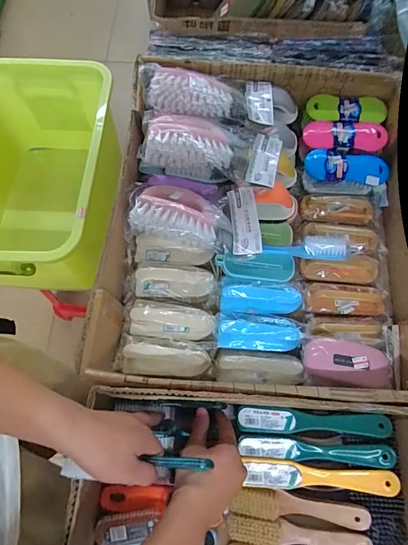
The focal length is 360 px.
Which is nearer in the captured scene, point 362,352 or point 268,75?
point 362,352

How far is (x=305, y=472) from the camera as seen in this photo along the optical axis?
20.27 inches

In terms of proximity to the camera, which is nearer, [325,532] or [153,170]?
[325,532]

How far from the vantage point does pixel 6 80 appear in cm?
87.8

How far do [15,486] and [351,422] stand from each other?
0.459m

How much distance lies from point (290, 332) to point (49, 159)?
925 millimetres

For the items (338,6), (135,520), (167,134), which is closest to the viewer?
(135,520)

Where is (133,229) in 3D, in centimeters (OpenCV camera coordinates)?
(-11.9, -7.1, 60.7)

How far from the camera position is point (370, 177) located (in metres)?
0.647

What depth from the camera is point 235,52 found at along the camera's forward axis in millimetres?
687

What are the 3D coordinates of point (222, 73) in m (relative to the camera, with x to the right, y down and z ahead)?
(0.034, -0.367, 0.672)

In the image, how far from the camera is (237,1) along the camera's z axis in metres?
0.682

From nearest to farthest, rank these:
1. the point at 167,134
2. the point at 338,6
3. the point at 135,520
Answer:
1. the point at 135,520
2. the point at 167,134
3. the point at 338,6

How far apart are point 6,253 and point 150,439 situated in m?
0.461

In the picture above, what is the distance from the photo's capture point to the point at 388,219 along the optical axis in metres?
0.687

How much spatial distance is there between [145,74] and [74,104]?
405 millimetres

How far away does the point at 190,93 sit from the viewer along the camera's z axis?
1.994ft

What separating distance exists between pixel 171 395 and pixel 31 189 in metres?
0.959

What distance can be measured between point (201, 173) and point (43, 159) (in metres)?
0.688

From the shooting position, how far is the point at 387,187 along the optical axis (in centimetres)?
67.5

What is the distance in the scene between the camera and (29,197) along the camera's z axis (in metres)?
1.158

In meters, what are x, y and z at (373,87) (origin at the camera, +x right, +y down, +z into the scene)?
(0.314, -0.342, 0.671)
